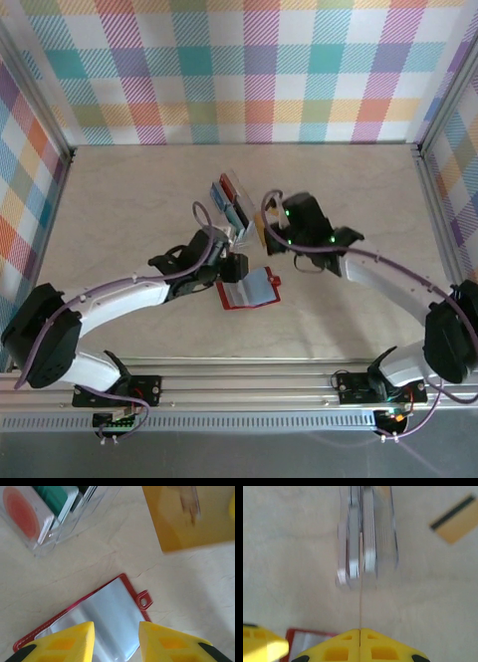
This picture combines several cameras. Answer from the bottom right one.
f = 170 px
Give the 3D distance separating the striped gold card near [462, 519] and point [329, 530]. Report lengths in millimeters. 230 mm
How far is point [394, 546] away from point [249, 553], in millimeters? 323 mm
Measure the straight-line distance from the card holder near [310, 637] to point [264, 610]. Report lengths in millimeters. 116 mm
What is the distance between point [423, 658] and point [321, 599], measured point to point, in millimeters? 237 mm
